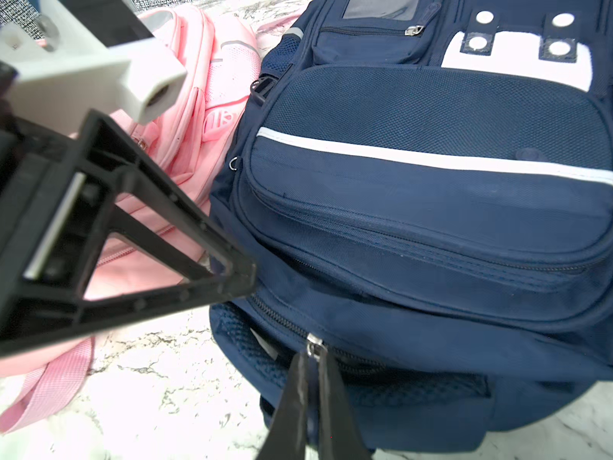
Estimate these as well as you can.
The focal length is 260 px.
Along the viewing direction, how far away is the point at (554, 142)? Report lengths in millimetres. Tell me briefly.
131mm.

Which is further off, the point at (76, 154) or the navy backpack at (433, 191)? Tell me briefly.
That's the navy backpack at (433, 191).

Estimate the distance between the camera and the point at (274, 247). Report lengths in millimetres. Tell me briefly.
172mm from the camera.

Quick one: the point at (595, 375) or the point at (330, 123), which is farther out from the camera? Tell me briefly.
The point at (330, 123) sits farther back.

